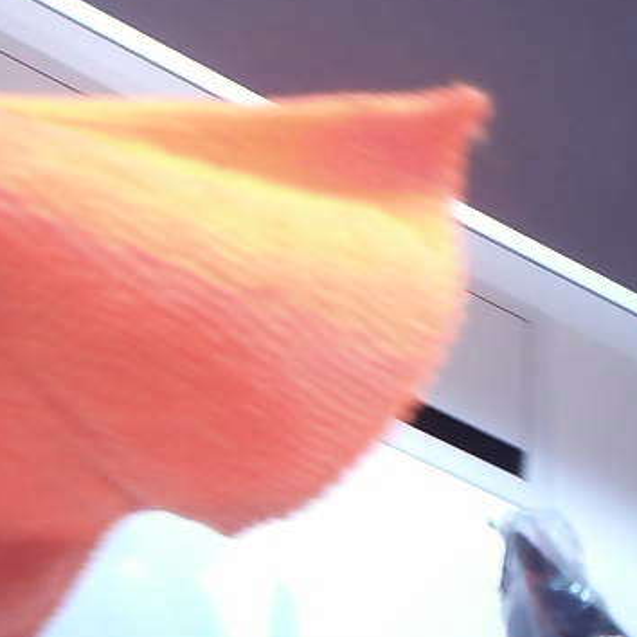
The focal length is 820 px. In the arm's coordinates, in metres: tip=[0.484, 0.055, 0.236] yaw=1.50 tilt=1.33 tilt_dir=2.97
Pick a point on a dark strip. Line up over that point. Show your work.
Dark strip: at (497, 452)
Where the gripper would land: below the picture
Error right in the picture ~ 0.206 m
Error up in the picture ~ 0.151 m
Picture right, in the arm's axes = (cos(yaw), sin(yaw)) = (cos(1.50), sin(1.50)) = (0.071, 0.997)
Picture up, in the arm's axes = (-sin(yaw), cos(yaw)) = (-0.997, 0.071)
Move = error right * picture right + error up * picture up = 0.206 * (0.071, 0.997) + 0.151 * (-0.997, 0.071) = (-0.136, 0.216) m
Target = tip + move = (0.484, 0.055) + (-0.136, 0.216) = (0.348, 0.271) m
Length of the move = sqrt((-0.136)**2 + 0.216**2) = 0.255 m
Lined up before moving (within 0.02 m)? 0.255 >= 0.02, so no
